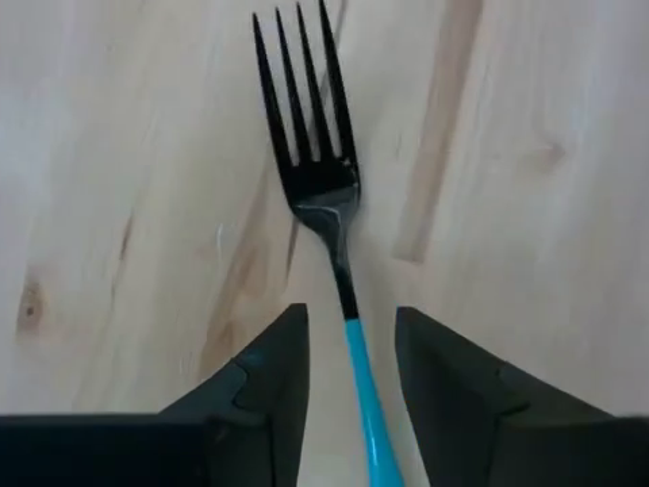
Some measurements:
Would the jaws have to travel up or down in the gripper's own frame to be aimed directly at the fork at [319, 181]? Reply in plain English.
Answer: In the end effector's frame, pointing straight at the fork at [319, 181] requires the gripper to move up.
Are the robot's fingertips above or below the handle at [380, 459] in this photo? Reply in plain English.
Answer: In the photo, the robot's fingertips are above the handle at [380, 459].
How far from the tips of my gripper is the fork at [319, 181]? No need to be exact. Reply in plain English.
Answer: Roughly 5cm.
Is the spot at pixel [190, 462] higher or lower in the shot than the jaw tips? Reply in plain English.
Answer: The spot at pixel [190, 462] is lower in the shot.
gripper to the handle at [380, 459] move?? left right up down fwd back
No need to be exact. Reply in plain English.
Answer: 1cm right, 6cm down and 2cm forward in the hand's frame.
